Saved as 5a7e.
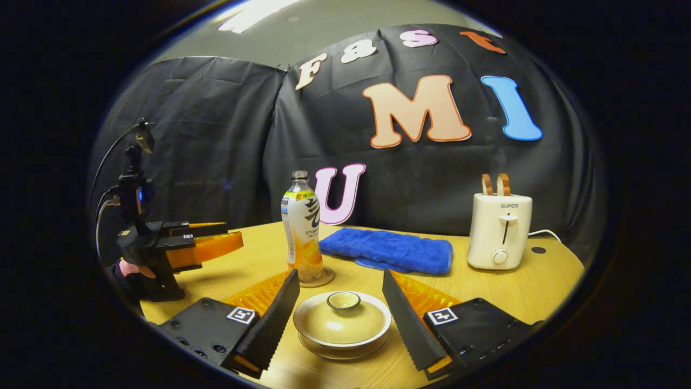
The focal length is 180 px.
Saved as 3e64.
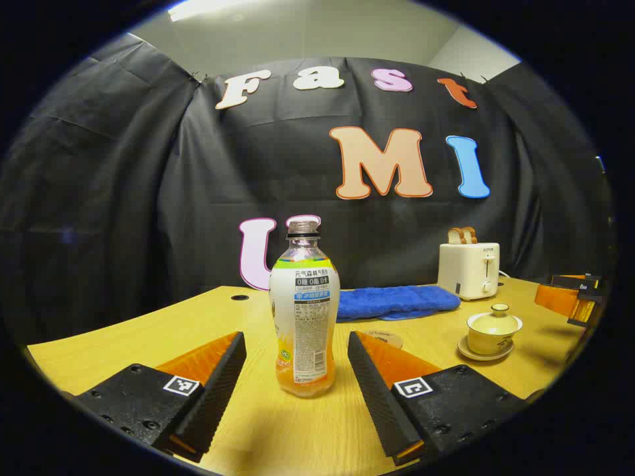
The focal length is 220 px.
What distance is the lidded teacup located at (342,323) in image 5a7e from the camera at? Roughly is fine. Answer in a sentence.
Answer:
The lidded teacup located at (342,323) in image 5a7e sits about 5 inches away.
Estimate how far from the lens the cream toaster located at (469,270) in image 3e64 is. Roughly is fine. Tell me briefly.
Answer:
Maybe 16 inches.
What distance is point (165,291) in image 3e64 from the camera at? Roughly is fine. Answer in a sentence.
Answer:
It's roughly 23 inches from the lens.
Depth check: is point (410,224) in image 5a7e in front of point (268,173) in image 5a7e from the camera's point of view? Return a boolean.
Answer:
true
